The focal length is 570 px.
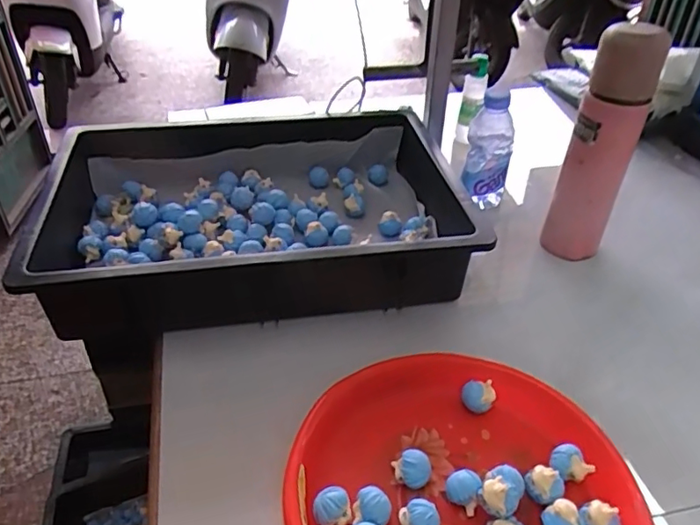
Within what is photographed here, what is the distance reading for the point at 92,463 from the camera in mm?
1160

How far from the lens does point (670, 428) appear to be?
0.494m

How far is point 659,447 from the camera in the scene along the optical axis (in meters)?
0.481

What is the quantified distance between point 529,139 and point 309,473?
89.6cm

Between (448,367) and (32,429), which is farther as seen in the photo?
(32,429)

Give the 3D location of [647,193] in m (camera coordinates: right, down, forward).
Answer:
(0.431, -0.101, 0.829)

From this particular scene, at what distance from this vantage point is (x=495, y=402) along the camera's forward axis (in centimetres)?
49.0

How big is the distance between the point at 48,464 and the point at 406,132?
3.504ft

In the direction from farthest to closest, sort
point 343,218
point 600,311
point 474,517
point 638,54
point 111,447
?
1. point 111,447
2. point 343,218
3. point 600,311
4. point 638,54
5. point 474,517

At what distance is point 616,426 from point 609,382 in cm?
5.0

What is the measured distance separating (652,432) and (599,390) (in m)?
0.054

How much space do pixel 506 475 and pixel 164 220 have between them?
447 mm

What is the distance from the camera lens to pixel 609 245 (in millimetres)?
706

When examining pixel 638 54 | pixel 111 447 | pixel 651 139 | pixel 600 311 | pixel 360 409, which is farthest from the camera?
pixel 111 447

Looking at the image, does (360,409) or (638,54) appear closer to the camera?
(360,409)

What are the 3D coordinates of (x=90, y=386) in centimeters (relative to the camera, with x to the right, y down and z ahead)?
(-64.1, 30.5, 137.6)

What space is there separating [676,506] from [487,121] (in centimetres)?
45.0

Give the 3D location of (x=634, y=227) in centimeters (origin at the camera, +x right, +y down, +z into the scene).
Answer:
(37.0, -4.6, 74.3)

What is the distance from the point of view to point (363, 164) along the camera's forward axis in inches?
30.50

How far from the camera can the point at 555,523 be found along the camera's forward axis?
401 millimetres

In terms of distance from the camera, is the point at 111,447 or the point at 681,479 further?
the point at 111,447

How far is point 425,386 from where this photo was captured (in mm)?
498

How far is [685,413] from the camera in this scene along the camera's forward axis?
0.505 meters
